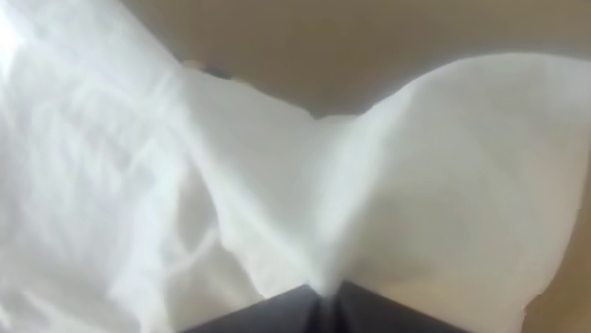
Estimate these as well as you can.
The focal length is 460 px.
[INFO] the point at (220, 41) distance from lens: 31.6 cm
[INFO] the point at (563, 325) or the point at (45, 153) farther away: the point at (45, 153)
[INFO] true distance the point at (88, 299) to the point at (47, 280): 3.3 cm
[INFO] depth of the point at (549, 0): 30.5 cm
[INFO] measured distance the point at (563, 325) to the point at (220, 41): 29.7 cm
